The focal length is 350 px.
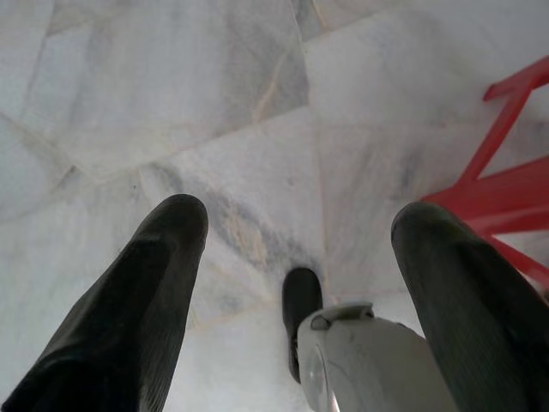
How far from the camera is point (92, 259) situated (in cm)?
65.2

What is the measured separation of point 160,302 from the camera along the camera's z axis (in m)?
0.07

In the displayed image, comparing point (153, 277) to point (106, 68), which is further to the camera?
point (106, 68)

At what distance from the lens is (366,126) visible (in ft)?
2.19

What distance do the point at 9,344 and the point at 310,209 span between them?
2.002 ft

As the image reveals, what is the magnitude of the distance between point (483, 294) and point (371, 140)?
632 mm

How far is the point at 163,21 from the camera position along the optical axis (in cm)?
70.9

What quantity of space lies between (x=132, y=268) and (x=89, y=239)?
67.7 centimetres

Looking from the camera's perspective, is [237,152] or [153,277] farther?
[237,152]

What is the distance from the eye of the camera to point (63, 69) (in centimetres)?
70.7

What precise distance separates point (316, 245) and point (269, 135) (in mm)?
227

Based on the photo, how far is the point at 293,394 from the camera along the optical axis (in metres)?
0.60

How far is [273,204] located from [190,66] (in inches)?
12.83

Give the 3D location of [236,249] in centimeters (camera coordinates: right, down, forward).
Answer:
(-7.4, 7.9, 64.2)

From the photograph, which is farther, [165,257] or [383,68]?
[383,68]

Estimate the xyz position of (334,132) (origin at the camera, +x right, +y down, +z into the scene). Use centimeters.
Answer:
(11.1, -14.1, 66.6)

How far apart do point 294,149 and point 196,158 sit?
0.621ft

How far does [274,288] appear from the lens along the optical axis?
63.1 cm

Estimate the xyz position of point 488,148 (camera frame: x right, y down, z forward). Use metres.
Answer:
(0.343, -0.093, 0.559)

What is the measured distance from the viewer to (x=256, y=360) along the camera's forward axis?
0.62 meters

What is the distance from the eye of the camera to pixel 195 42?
70.0 cm
